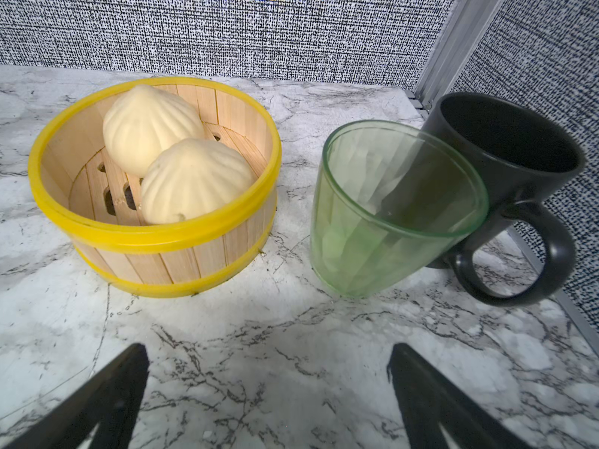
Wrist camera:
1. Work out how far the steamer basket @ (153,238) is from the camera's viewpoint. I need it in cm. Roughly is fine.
12 centimetres
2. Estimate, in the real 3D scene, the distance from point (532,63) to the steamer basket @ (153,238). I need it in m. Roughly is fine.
0.44 metres
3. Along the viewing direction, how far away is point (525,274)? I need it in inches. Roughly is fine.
9 inches
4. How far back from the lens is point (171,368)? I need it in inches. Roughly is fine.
6 inches
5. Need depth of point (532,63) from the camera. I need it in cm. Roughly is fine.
32 centimetres
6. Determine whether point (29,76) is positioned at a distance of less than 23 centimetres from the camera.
no
